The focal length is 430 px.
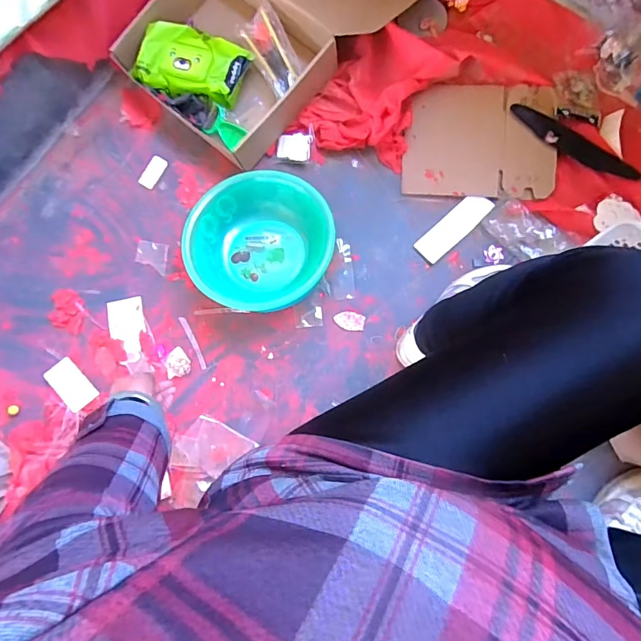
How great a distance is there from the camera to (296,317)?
0.79 m

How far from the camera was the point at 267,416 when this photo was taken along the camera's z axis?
77.1 cm

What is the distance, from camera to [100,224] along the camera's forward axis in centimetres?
85.5

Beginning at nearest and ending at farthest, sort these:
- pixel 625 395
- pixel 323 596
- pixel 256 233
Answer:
pixel 323 596 < pixel 625 395 < pixel 256 233

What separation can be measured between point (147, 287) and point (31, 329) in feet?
0.79

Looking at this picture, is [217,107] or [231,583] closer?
[231,583]

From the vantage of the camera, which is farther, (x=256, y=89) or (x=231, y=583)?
(x=256, y=89)

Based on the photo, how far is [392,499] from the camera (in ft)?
0.66

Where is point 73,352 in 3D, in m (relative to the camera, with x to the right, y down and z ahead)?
(-0.468, 0.061, 0.821)

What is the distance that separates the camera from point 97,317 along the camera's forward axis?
2.705ft

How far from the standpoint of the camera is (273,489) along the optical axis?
324 mm

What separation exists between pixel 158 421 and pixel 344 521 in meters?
0.36

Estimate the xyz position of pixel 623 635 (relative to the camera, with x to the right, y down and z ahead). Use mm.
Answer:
(129, 133, 183)

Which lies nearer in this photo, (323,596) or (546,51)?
(323,596)

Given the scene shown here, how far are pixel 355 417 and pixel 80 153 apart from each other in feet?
2.69

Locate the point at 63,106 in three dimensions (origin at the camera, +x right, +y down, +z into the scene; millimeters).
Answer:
(-503, -419, 846)

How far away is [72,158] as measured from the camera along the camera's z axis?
876 mm

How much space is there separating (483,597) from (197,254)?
2.125 ft

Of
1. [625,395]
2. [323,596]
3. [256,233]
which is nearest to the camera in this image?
[323,596]

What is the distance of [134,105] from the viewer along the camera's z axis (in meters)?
0.86

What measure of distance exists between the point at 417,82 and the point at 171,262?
1.830 ft

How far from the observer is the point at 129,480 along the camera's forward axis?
367 millimetres

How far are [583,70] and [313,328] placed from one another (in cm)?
67.8
